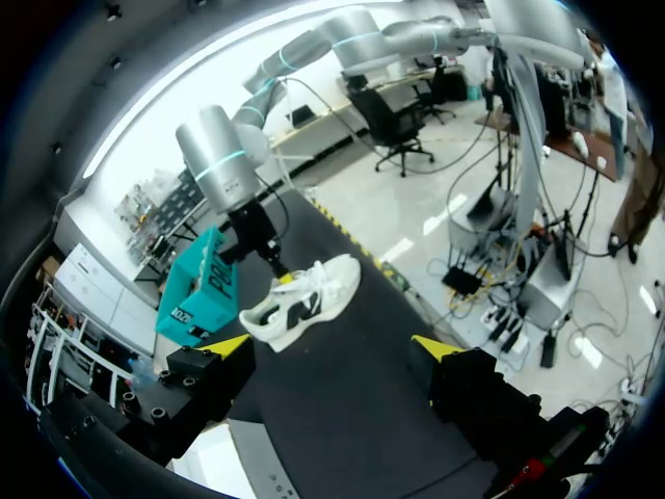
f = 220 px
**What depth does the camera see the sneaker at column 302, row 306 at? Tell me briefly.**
It's roughly 44.4 cm from the lens.

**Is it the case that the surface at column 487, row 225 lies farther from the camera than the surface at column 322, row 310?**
yes

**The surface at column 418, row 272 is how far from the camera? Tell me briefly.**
Looks like 119.7 cm.

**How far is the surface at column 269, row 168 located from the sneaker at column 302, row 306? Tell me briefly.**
About 307.9 cm apart.

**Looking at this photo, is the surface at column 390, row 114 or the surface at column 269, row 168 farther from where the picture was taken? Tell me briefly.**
The surface at column 269, row 168 lies farther out.

